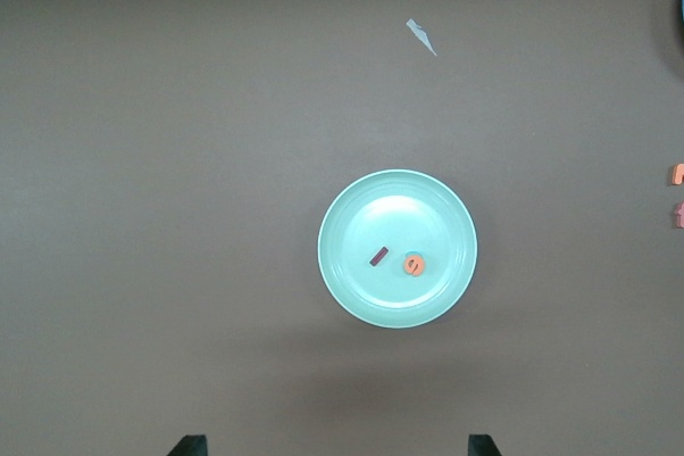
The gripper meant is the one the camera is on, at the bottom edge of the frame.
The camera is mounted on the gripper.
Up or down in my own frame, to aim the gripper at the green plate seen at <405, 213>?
In the end effector's frame, pointing straight at the green plate seen at <405, 213> requires the gripper to move up.
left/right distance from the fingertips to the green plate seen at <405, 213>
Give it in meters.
The left/right gap between the gripper fingers and the green plate seen at <405, 213> measures 0.057 meters right.
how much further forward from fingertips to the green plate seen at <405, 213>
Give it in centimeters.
The axial distance from the jaws to the green plate seen at <405, 213> is 40.5 centimeters.
